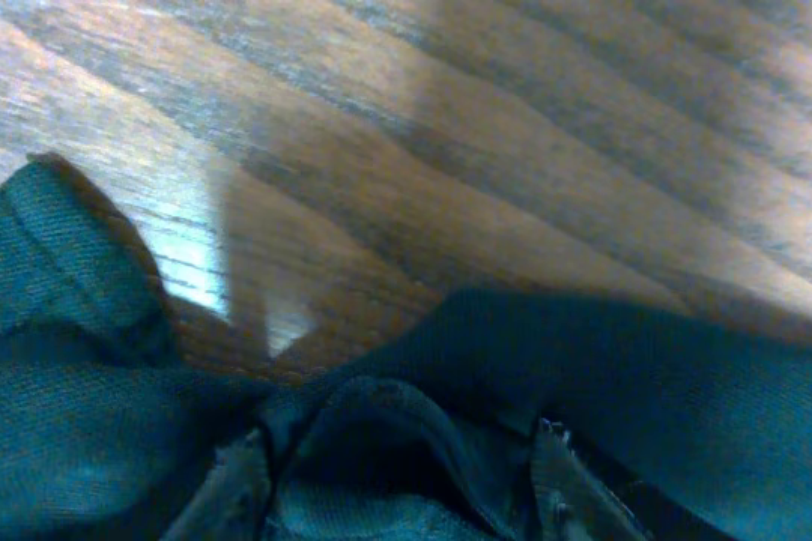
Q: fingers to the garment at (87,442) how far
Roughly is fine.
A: Roughly 2 in.
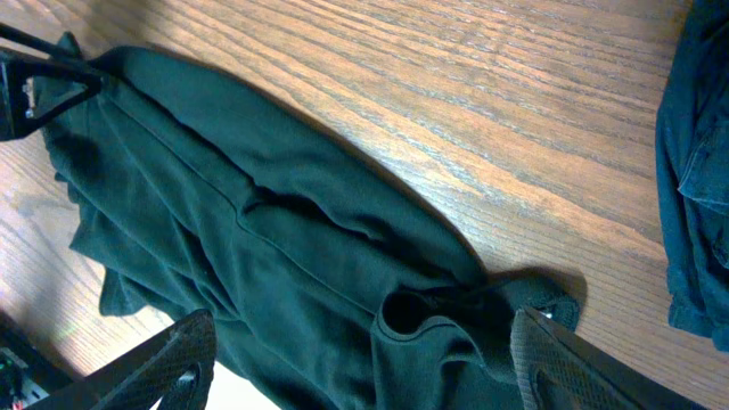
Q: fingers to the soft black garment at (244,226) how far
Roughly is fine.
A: Roughly 9 in.
